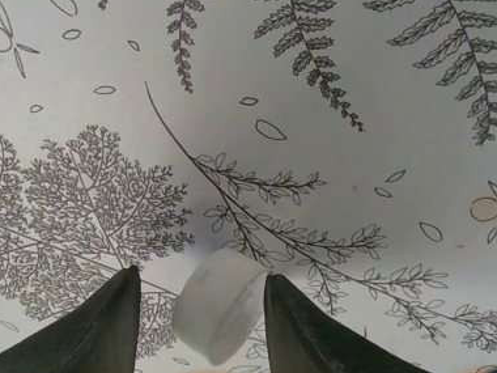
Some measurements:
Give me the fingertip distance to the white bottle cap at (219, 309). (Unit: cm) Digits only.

1.3

